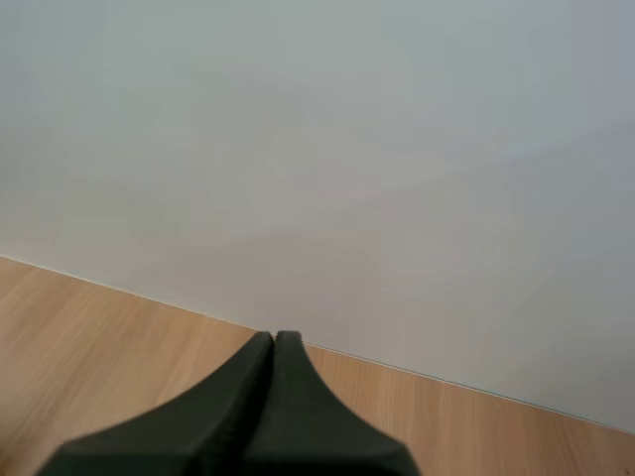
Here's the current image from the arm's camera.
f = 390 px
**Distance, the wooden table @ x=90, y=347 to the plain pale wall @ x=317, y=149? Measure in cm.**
Approximately 41.7 centimeters.

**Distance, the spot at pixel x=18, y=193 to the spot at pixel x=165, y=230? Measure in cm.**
Approximately 19.2 centimeters.

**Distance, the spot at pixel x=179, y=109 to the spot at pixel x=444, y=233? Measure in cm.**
Approximately 26.2 centimeters.

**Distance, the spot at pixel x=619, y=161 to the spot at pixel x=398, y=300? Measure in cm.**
Approximately 24.2 centimeters.

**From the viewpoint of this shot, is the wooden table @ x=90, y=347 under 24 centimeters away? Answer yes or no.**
No.

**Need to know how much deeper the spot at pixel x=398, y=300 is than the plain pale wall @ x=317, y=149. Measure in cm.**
Approximately 11.1 centimeters.

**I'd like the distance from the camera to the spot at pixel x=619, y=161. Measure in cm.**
Approximately 28.1 centimeters.

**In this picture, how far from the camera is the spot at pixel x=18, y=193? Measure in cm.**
Approximately 46.3 centimeters.

